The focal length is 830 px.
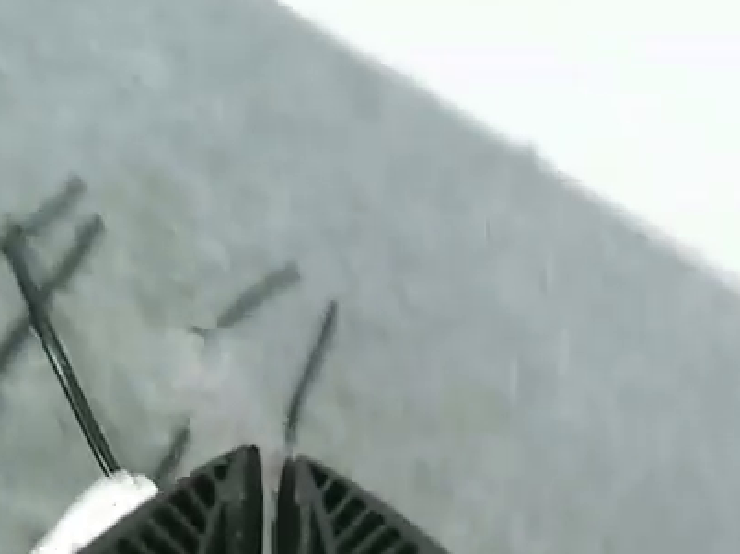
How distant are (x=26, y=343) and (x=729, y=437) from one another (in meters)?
0.388

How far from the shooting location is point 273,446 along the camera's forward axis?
323 mm

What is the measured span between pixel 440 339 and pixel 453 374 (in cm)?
2.0

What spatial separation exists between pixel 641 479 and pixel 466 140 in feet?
0.764

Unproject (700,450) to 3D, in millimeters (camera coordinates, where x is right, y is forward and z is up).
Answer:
(183, 464, -96)

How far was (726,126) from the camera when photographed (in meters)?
0.539

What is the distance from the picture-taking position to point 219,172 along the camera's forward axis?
403mm

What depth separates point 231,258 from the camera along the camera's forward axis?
0.372 m

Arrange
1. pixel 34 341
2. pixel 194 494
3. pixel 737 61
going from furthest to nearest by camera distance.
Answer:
pixel 737 61 > pixel 34 341 > pixel 194 494

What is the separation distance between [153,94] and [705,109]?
1.106 ft

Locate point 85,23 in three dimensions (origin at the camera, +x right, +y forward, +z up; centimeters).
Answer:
(-14.1, 41.8, 12.6)

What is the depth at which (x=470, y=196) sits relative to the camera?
501mm

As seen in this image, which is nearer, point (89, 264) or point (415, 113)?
point (89, 264)

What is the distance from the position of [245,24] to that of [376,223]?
14.6cm

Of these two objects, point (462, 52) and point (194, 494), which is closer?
point (194, 494)

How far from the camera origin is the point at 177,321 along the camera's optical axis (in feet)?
1.104

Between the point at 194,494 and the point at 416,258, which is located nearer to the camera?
the point at 194,494

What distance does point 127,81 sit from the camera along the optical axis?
40.8 centimetres

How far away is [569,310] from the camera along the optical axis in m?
0.481

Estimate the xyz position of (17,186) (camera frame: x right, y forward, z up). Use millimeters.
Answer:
(-143, 336, 37)

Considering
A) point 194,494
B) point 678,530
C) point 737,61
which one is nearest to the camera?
point 194,494

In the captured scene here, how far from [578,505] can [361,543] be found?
0.310 metres

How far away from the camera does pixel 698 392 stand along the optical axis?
1.627 ft
